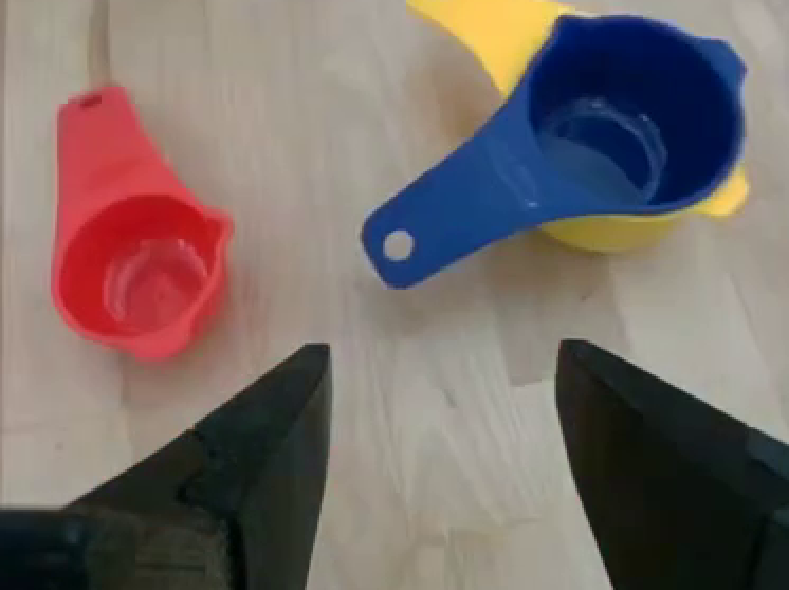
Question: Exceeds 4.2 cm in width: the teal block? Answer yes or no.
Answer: I can't tell, because I don't see any teal block.

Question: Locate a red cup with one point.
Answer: 136,269

